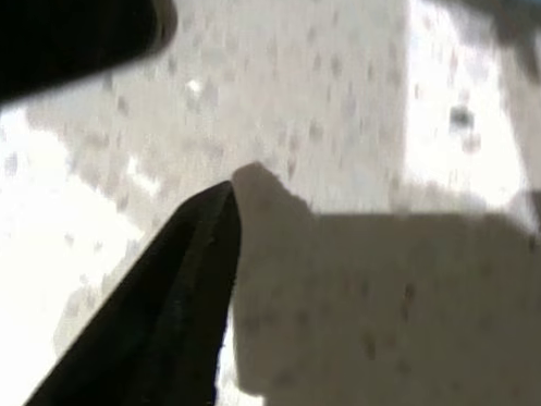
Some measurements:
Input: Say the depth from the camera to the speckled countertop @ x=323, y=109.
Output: 141 millimetres
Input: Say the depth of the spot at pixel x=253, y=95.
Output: 144 millimetres
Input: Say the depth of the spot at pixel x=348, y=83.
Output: 140 millimetres
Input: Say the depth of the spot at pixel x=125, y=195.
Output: 149 millimetres
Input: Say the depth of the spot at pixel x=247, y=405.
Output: 144 millimetres
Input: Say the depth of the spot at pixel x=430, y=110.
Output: 137 millimetres
